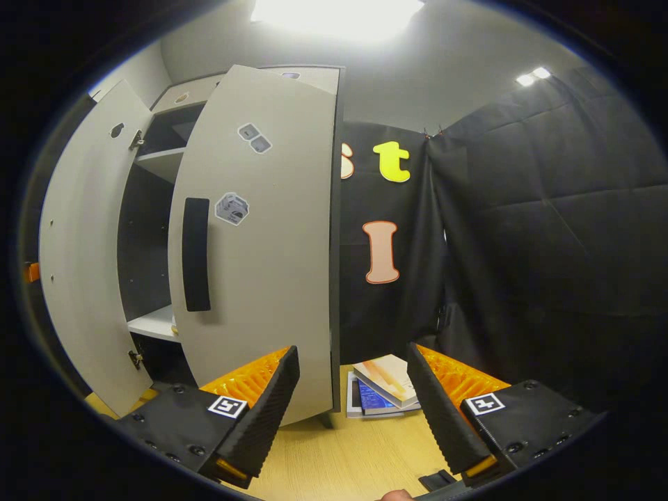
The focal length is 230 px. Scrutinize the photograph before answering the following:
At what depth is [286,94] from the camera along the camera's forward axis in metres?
0.311

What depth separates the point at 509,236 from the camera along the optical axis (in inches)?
23.34

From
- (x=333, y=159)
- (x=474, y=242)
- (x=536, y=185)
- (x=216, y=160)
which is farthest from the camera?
(x=474, y=242)

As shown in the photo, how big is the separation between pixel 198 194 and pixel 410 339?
109.8cm

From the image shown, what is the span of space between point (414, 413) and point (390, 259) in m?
0.745

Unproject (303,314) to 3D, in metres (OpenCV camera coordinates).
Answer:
(-0.047, 0.110, 0.326)

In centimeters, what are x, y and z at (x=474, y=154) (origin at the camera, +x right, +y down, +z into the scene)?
(62.3, -50.5, 77.2)

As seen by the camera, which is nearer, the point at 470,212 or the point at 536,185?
the point at 536,185

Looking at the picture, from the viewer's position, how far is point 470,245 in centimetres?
81.4

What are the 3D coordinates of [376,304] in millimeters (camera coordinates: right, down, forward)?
(194, 282, 984)

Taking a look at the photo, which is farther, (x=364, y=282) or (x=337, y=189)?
(x=364, y=282)

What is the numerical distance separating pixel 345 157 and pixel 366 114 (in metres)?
0.432

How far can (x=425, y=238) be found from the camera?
3.385 feet

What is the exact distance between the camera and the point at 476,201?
76.3 cm

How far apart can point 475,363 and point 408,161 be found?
1201 millimetres

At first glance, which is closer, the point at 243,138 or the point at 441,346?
the point at 243,138

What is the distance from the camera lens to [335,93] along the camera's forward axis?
1.236 ft

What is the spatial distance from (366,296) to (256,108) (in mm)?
902

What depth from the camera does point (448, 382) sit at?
0.268 ft

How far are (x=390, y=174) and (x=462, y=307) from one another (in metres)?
0.822

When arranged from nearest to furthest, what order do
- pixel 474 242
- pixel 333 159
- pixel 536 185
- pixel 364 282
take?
pixel 333 159 < pixel 536 185 < pixel 474 242 < pixel 364 282

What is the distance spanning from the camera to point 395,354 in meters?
0.980

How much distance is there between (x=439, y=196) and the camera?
1029 millimetres
